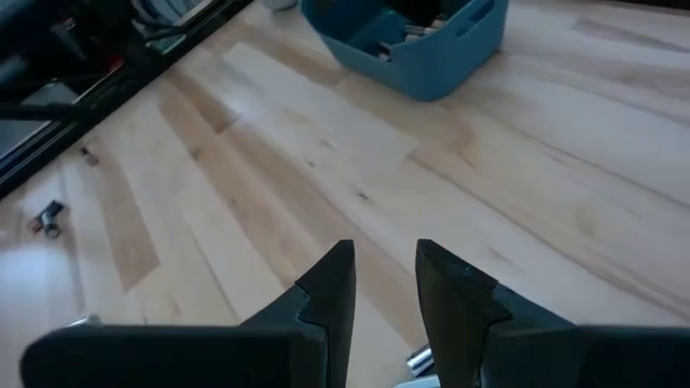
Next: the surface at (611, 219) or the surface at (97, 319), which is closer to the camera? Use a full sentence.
Between the surface at (611, 219) and the surface at (97, 319), the one more in the foreground is the surface at (611, 219).
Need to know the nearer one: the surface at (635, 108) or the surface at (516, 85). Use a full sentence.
Between the surface at (635, 108) and the surface at (516, 85), the one that comes first in depth is the surface at (635, 108).
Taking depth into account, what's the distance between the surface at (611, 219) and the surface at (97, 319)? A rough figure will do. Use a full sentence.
The estimated distance from the surface at (97, 319) to the surface at (611, 219) is 18 inches.
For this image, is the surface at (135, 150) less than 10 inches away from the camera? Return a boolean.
False
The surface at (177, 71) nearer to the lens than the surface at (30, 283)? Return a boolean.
False
